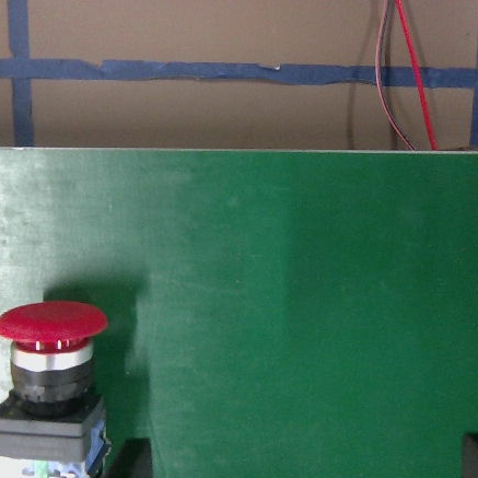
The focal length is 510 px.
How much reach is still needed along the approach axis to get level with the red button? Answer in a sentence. Along where the gripper points, the separation between its tips and the red button is 3 centimetres.
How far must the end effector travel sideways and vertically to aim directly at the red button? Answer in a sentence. In the plane perpendicular to the gripper's axis, the tool must move to align with the red button by 9 centimetres to the left and 3 centimetres up.
